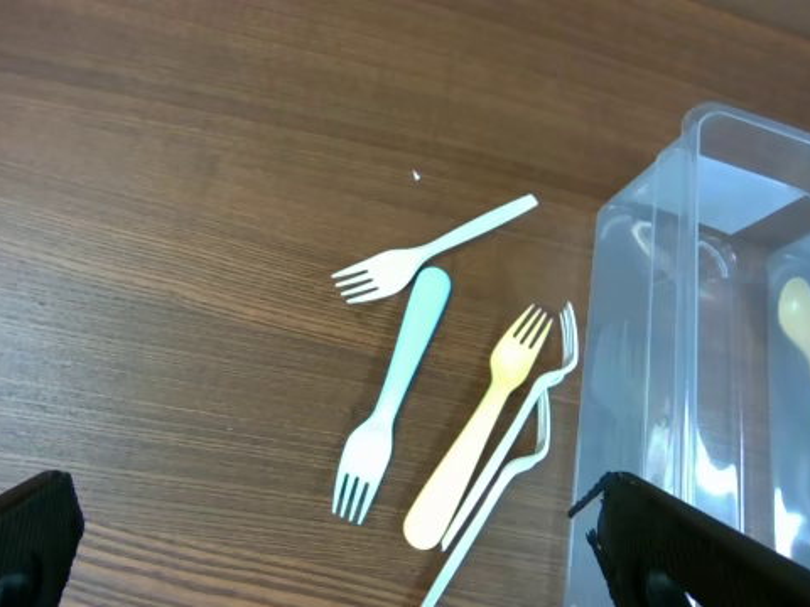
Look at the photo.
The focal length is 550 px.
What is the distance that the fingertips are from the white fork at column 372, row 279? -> 24.8 cm
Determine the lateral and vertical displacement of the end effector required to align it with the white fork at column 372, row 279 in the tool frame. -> right: 2.0 cm and down: 6.2 cm
